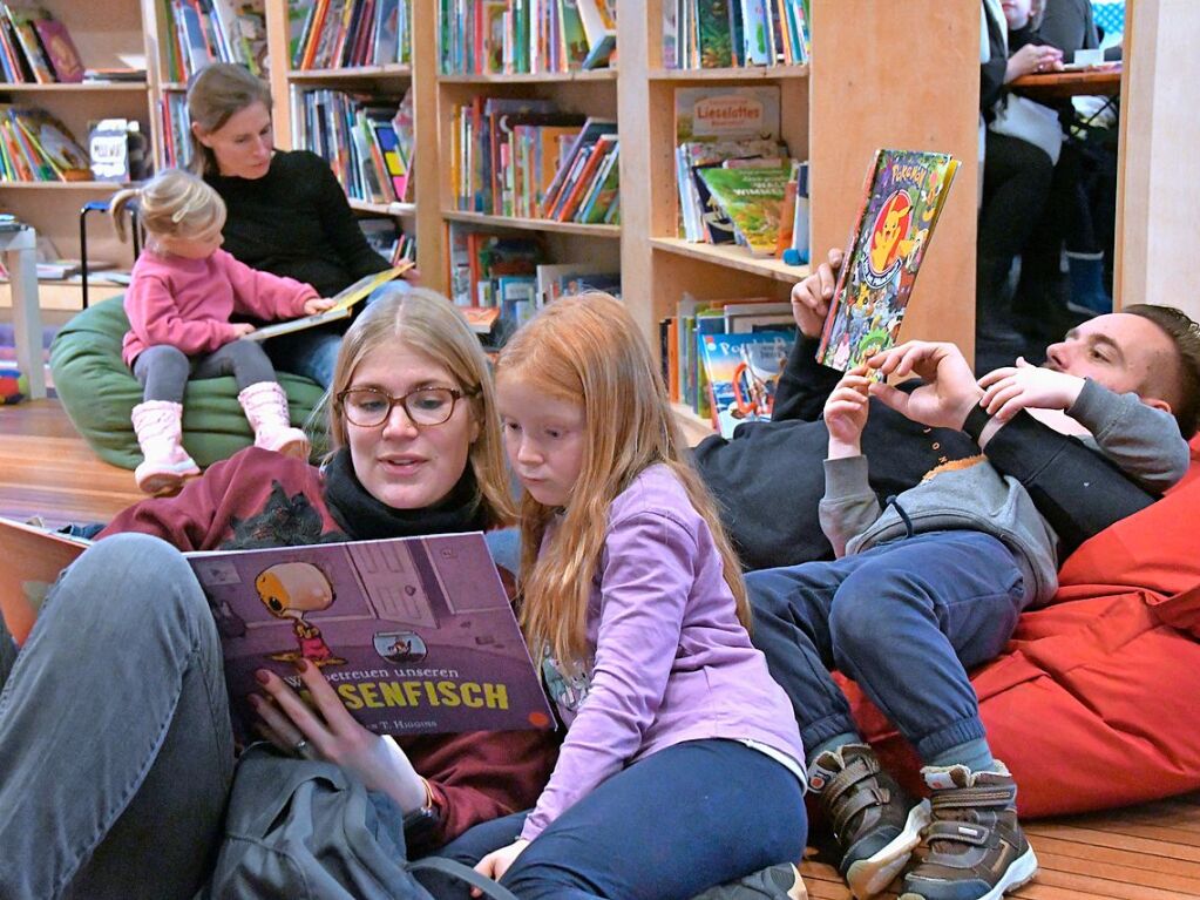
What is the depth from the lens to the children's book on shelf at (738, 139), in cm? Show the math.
Edge pixels: (729, 86), (729, 243)
Real size parallel to the image plane: about 37.3 cm
Size in pixels = 243 - 86 = 157 px
Focal length: about 1510 px
Depth = focal length * real size / size in pixels = 1510 * 37.3 / 157 = 358.7 cm
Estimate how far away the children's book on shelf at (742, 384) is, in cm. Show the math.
Edge pixels: (731, 333), (731, 436)
Real size parallel to the image plane: about 23.2 cm
Size in pixels = 436 - 333 = 103 px
Depth = focal length * real size / size in pixels = 1510 * 23.2 / 103 = 340.1 cm
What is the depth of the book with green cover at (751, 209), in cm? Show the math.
Edge pixels: (697, 174), (793, 174)
Real size parallel to the image plane: about 21.3 cm
Size in pixels = 793 - 697 = 96 px
Depth = focal length * real size / size in pixels = 1510 * 21.3 / 96 = 335.0 cm
